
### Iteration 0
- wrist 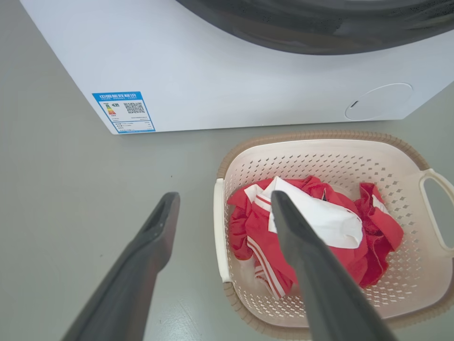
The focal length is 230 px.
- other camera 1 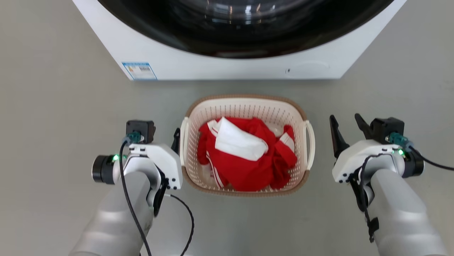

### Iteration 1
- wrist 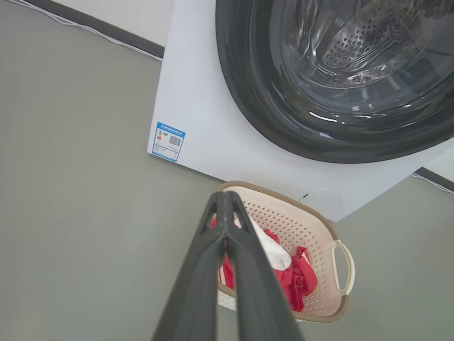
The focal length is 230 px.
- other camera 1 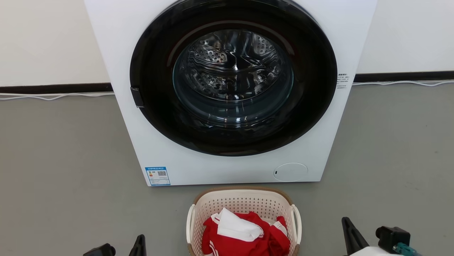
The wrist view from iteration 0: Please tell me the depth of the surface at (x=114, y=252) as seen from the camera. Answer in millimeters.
The surface at (x=114, y=252) is at a depth of 388mm.
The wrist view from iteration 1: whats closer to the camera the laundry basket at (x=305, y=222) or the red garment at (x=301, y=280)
Of the laundry basket at (x=305, y=222) and the red garment at (x=301, y=280), the camera is closer to the red garment.
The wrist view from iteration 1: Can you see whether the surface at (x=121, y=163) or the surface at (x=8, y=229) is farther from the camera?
Comparing how far the surface at (x=121, y=163) and the surface at (x=8, y=229) are from the camera, the farther is the surface at (x=121, y=163).
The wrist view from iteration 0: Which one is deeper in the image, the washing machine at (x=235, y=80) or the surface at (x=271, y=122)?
Of the surface at (x=271, y=122) and the washing machine at (x=235, y=80), the more distant from the viewpoint is the surface at (x=271, y=122).
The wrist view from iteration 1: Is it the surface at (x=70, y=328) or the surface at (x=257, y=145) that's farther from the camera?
From the camera's viewpoint, the farther of the surface at (x=70, y=328) and the surface at (x=257, y=145) is the surface at (x=257, y=145).
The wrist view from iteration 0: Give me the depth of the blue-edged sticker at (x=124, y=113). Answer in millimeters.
From the lens, the blue-edged sticker at (x=124, y=113) is about 382mm away.
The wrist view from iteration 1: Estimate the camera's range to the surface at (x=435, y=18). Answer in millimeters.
The range from the camera to the surface at (x=435, y=18) is 340mm.
